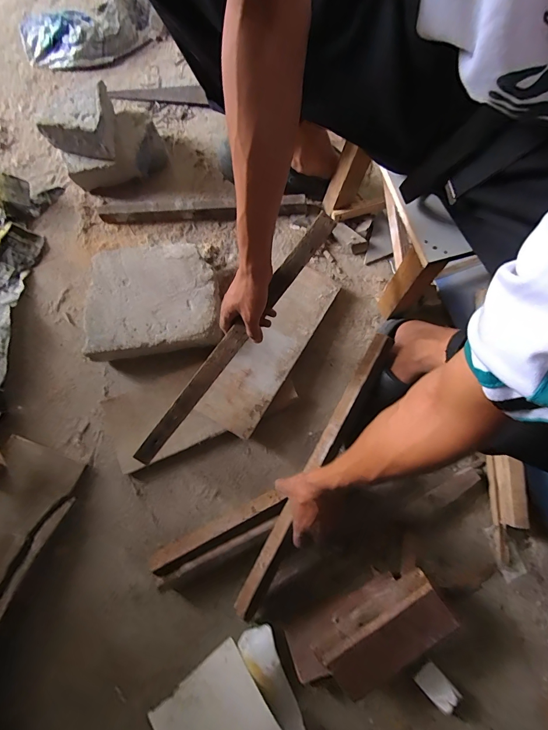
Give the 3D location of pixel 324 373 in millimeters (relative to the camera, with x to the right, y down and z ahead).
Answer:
(98, 16, 666)

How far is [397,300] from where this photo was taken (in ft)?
1.88

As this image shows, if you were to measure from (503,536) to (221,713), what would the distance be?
1.789 ft

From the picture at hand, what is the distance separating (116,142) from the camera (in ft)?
2.27

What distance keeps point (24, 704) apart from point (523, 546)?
2.953 feet

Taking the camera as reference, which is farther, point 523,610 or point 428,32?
point 523,610

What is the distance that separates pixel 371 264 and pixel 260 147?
400 millimetres

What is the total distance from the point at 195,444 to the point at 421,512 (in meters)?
0.42

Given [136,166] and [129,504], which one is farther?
[136,166]

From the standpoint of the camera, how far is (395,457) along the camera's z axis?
1.069ft

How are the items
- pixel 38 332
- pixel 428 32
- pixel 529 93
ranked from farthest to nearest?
1. pixel 38 332
2. pixel 428 32
3. pixel 529 93

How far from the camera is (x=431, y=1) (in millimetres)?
246

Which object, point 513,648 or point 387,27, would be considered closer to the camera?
point 387,27

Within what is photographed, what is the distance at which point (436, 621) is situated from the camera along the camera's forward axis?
1.684ft

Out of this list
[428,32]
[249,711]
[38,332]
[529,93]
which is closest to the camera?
[529,93]

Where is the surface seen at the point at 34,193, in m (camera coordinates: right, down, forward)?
(-0.528, -0.378, 0.756)

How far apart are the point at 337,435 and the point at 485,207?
0.36m

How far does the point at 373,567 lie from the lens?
0.59 m

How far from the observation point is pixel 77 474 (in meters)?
0.63

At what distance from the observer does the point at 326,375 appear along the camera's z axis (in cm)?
66.6

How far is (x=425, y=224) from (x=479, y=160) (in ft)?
0.40

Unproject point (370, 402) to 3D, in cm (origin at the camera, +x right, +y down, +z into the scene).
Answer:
(15.8, 6.0, 56.0)

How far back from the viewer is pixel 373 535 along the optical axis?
2.033ft
